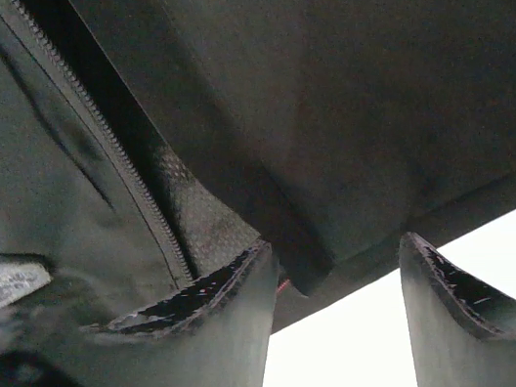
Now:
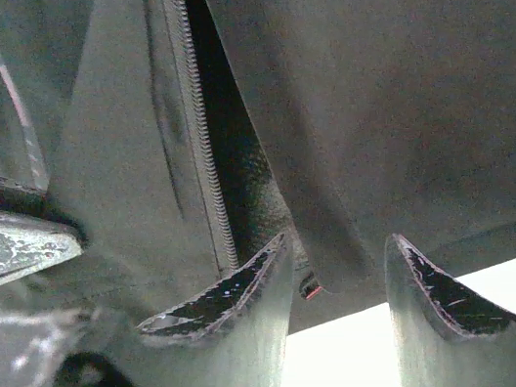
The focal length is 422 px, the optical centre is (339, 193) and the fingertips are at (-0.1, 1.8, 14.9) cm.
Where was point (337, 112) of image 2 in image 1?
[260, 92]
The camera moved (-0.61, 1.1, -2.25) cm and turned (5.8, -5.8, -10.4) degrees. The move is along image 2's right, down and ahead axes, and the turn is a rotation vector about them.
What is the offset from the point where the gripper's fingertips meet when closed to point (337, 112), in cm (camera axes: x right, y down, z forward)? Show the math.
In image 1: (260, 92)
Lens distortion: small
Without the rotation = (260, 92) rotated by (-5.8, 5.8, 10.4) degrees = (319, 129)
Parallax in x = 319 − 337 = -18 px
Pixels from centre = 319 − 339 = -20 px
Depth = (focal length × move right − pixels from centre × move ahead) ÷ parallax = (422 × (-0.61) − (-20) × (-2.25)) ÷ (-18) = (-257.42 − 45) ÷ (-18) = -302.42 ÷ (-18) = 16.8 cm
Right of the camera = (x − centre x) × depth ÷ focal length = (337 − 339) × 16.8 ÷ 422 = -0.1 cm
Down from the camera = (y − centre y) × depth ÷ focal length = (112 − 193) × 16.8 ÷ 422 = -3.2 cm
Offset = (right, down, depth) − fingertips = (-0.1, -3.2, 16.8) − (-0.1, 1.8, 14.9) = (0.0, -5.0, 1.9) cm
Is that point where the fingertips would close? no
